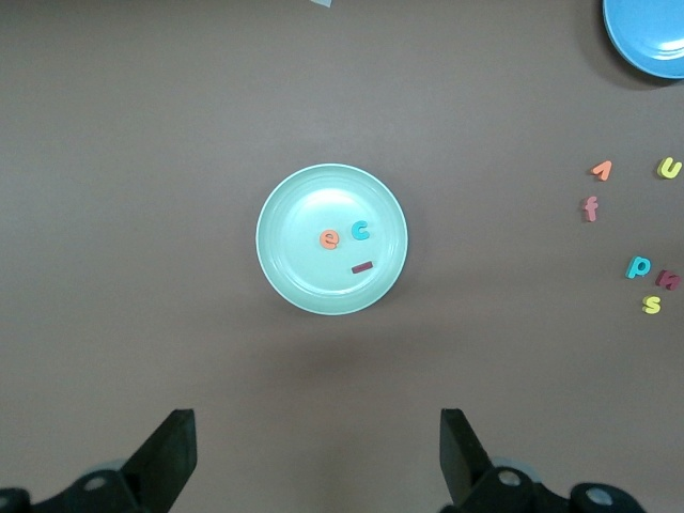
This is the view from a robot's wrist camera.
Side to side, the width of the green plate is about 19.6 cm.
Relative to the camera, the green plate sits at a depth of 55.4 cm.
